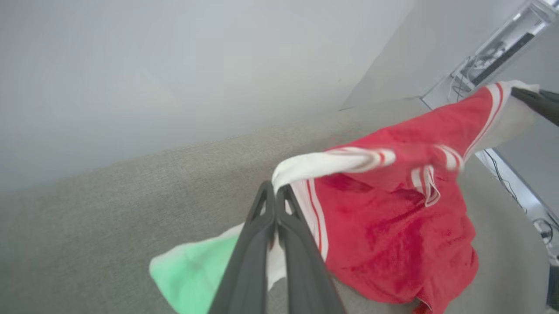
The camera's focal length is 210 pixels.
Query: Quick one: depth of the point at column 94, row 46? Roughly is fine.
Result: 21 cm
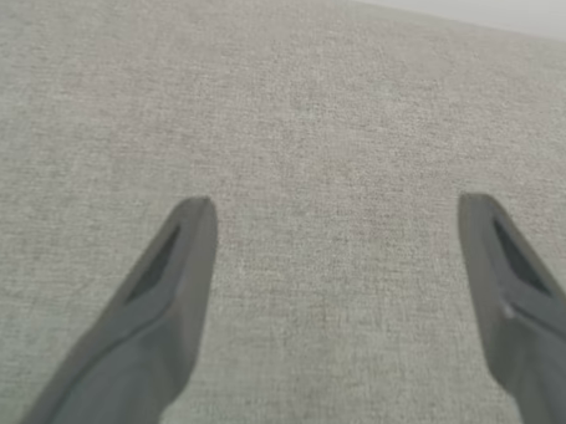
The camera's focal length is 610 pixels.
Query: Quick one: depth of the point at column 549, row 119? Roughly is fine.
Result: 30 cm
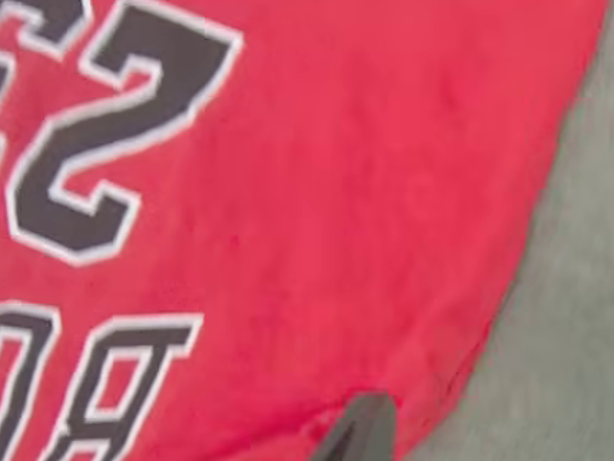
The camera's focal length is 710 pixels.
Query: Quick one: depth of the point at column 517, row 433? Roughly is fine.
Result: 19 cm
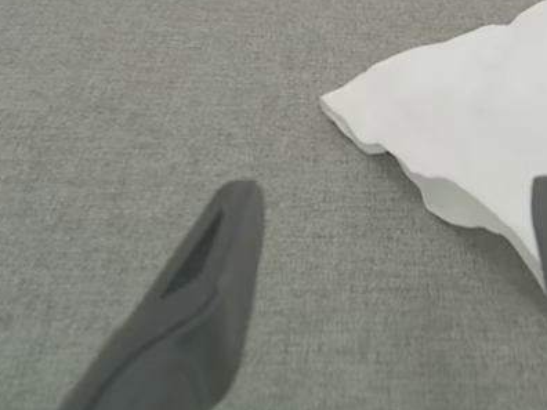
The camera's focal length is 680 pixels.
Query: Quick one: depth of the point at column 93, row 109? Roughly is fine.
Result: 24 cm
